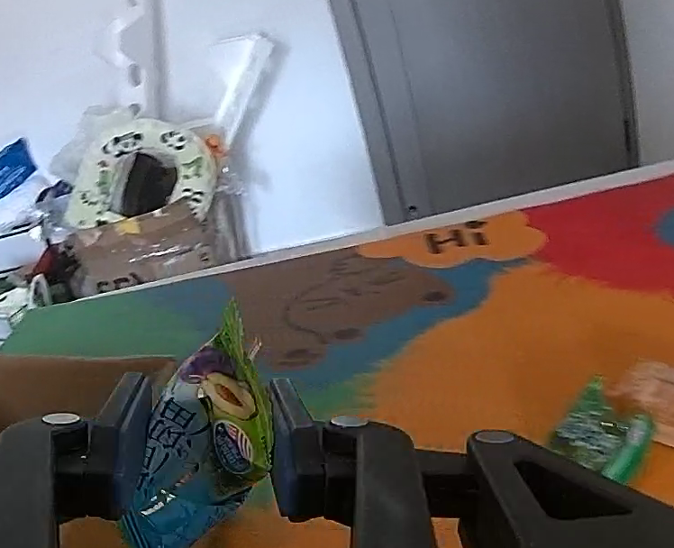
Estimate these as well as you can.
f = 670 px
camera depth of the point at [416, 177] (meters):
2.046
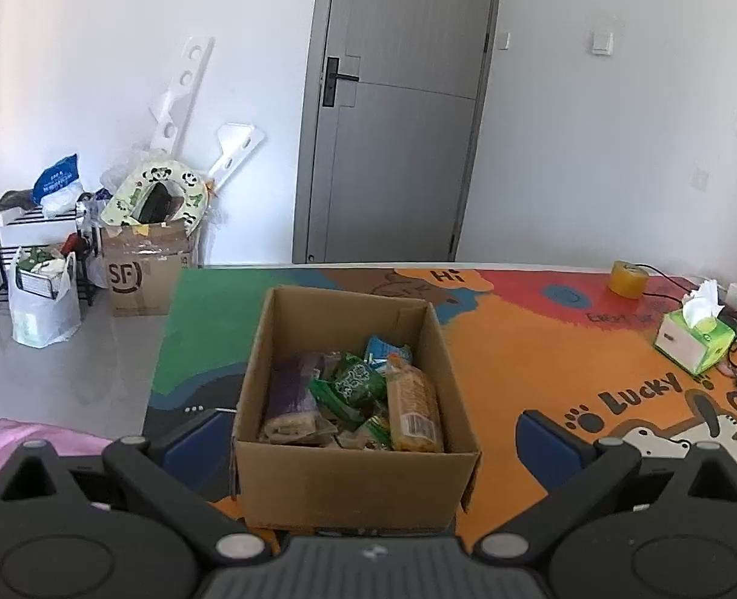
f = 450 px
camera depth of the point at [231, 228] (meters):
2.035
